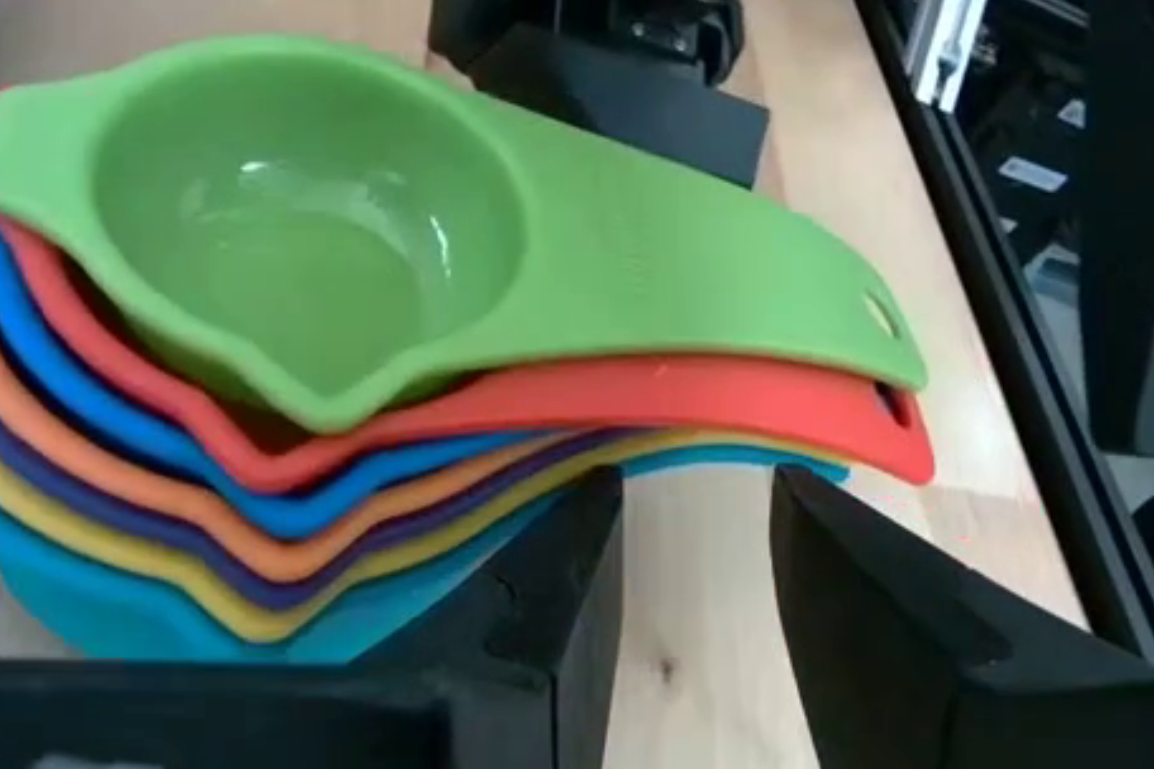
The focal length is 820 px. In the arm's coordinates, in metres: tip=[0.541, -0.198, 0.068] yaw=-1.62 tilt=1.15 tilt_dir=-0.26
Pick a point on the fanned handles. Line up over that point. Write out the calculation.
Fanned handles: at (763, 383)
Spot straight below the gripper: (692, 495)
Gap right in the image ≈ -0.001 m
Gap up in the image ≈ 0.003 m
Image right, in the arm's axes = (cos(yaw), sin(yaw)) = (cos(-1.62), sin(-1.62)) = (-0.049, -0.999)
Image up, in the arm's axes = (-sin(yaw), cos(yaw)) = (0.999, -0.049)
Move = gap right × image right + gap up × image up = -0.001 × (-0.049, -0.999) + 0.003 × (0.999, -0.049) = (0.003, 0.001) m
Goal = tip + move = (0.541, -0.198) + (0.003, 0.001) = (0.544, -0.197) m
Length of the move = √(0.003² + 0.001²) = 0.003 m
Already lined up (within 0.02 m)? 0.003 < 0.02, so yes
